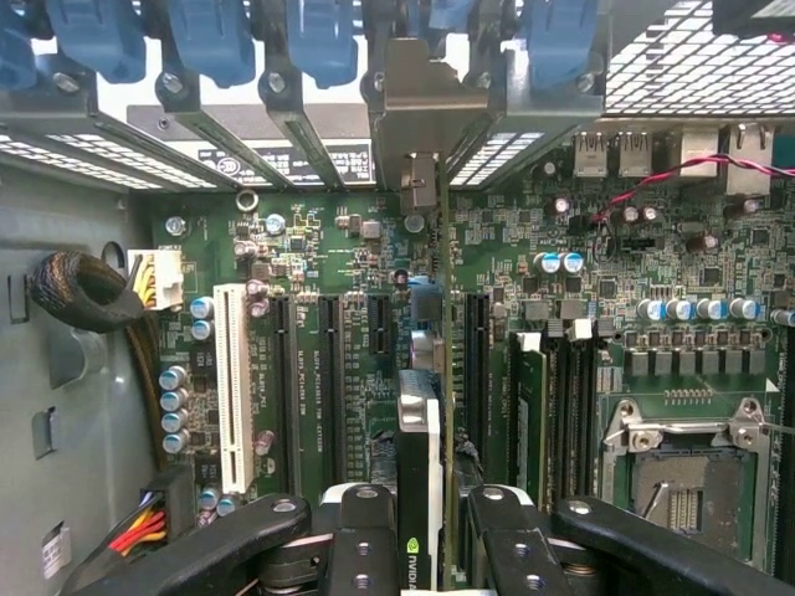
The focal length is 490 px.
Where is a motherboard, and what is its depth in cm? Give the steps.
Position in the image: (616, 350)
Endpoints: (161, 318), (785, 369)
Apparent span = sqrt((785 - 161)^2 + (369 - 318)^2) = 626 px
Real span: about 27.4 cm
Depth = focal length * real span / apparent span = 490 * 27.4 / 626 = 21.4 cm
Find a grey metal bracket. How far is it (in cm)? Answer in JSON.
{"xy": [280, 86], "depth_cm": 9.5}
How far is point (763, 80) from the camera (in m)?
0.137
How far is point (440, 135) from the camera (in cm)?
11.8
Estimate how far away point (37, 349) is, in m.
0.148
